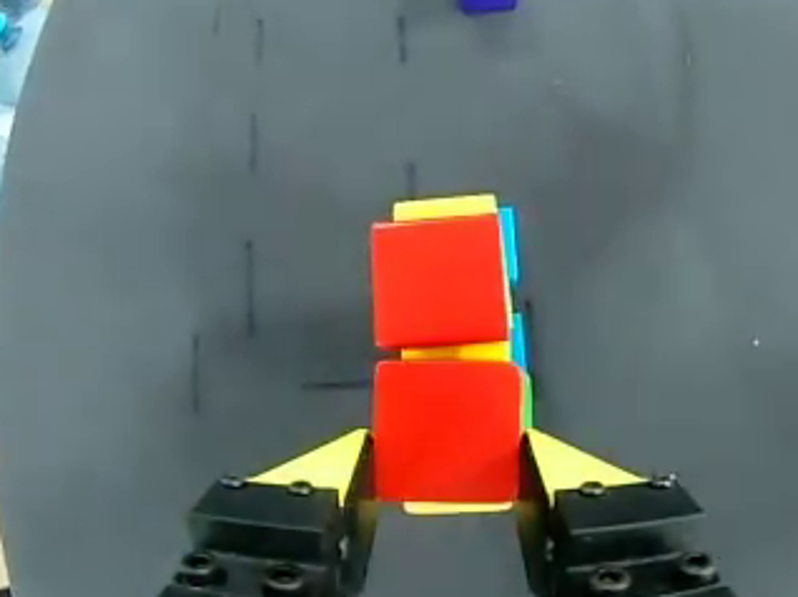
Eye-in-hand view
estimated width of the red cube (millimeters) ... 31
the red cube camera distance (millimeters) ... 105
